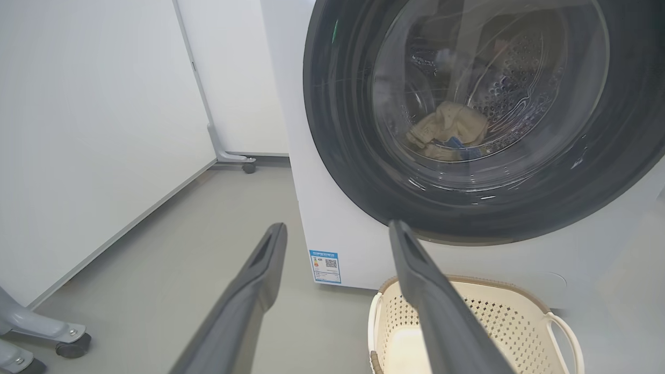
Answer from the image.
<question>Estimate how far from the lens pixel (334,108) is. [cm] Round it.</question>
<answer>40 centimeters.</answer>
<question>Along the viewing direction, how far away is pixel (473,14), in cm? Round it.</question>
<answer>33 centimeters.</answer>
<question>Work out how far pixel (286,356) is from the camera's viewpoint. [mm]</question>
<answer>452 millimeters.</answer>
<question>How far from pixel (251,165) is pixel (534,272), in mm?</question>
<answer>956 millimeters.</answer>
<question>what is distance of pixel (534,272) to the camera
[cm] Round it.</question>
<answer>45 centimeters.</answer>
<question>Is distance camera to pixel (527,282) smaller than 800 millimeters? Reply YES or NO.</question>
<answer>YES.</answer>
